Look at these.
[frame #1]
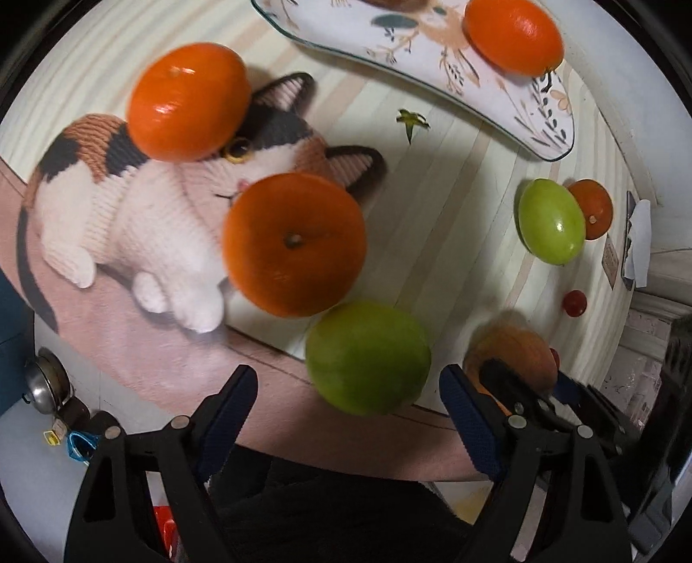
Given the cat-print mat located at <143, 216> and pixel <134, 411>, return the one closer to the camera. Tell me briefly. The nearer one is the cat-print mat located at <143, 216>.
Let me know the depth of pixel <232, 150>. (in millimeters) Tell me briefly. 116 millimetres, roughly.
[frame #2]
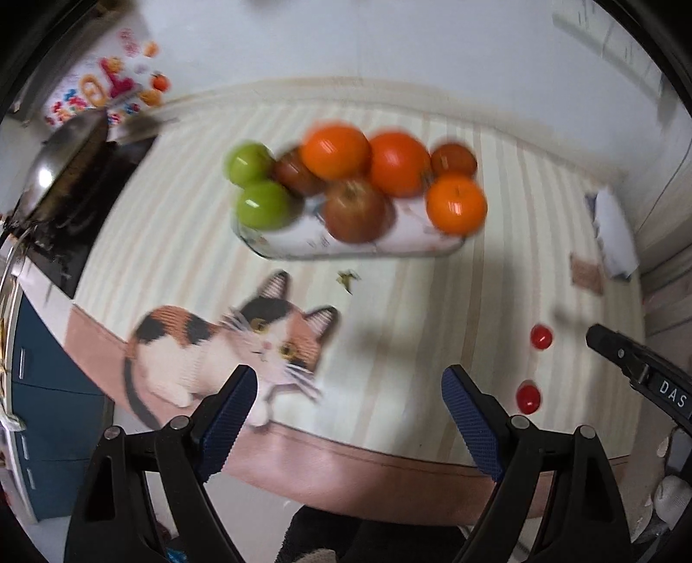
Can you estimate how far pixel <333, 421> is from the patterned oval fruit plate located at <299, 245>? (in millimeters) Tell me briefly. They're about 178 millimetres apart.
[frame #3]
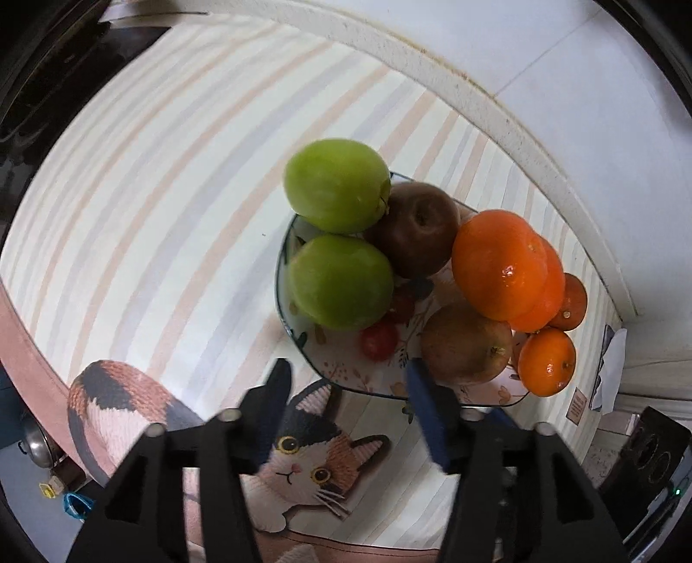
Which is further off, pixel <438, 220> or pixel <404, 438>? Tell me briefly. Pixel <404, 438>, by depth.
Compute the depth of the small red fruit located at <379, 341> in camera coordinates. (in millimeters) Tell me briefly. About 176 millimetres.
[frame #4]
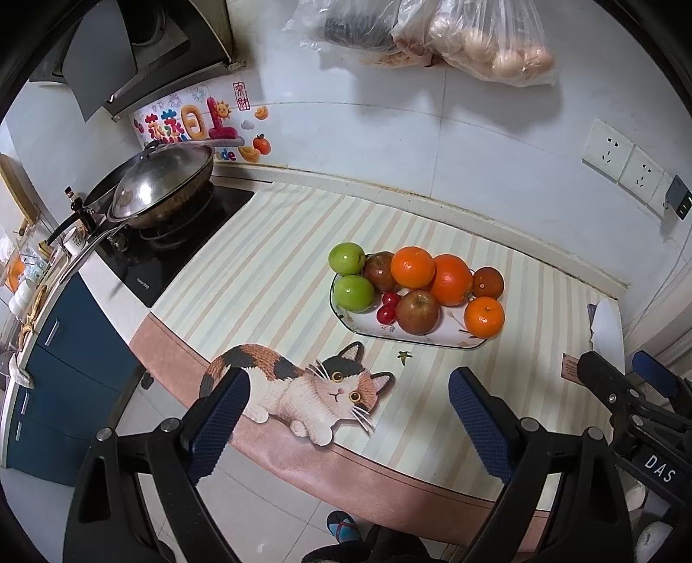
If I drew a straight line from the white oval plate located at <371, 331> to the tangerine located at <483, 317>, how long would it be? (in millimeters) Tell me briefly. Looks like 162 millimetres.
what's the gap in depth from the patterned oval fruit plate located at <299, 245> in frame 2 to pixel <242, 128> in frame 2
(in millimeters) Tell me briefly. Looks like 94 millimetres.
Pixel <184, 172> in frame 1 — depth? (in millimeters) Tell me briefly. It's about 111 millimetres away.
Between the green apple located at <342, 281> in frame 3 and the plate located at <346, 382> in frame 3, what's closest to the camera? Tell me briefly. The green apple is in front.
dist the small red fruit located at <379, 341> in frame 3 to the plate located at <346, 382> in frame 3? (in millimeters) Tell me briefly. Somewhere around 36 millimetres.
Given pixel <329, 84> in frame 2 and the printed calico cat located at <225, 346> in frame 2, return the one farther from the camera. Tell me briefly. Pixel <329, 84> in frame 2, by depth.
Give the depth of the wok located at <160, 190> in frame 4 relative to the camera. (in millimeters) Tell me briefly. About 415 millimetres from the camera.
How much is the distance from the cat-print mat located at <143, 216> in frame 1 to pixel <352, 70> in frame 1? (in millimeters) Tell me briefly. Roughly 149 millimetres.
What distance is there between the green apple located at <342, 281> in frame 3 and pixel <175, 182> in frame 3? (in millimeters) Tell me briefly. 159 millimetres or so.
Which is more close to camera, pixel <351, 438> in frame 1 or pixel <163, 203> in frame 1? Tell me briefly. Pixel <163, 203> in frame 1 sits closer.
